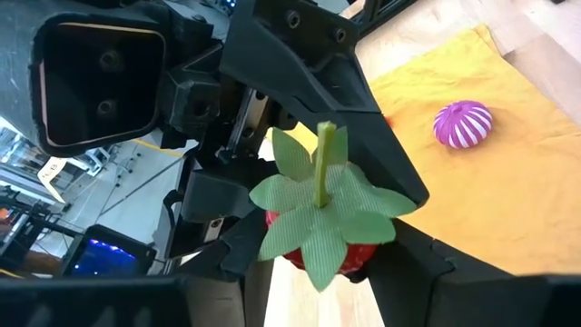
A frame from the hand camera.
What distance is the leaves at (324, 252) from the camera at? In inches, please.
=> It's roughly 2.7 in from the lens.
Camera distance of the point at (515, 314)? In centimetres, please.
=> Estimated at 4.1 cm.
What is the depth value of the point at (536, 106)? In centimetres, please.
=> Depth: 29.0 cm.
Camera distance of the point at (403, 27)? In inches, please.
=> I'd estimate 20.7 in.
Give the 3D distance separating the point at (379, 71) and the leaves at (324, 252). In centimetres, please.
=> Roughly 49.2 cm.
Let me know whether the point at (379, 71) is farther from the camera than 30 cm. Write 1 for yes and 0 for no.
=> 1
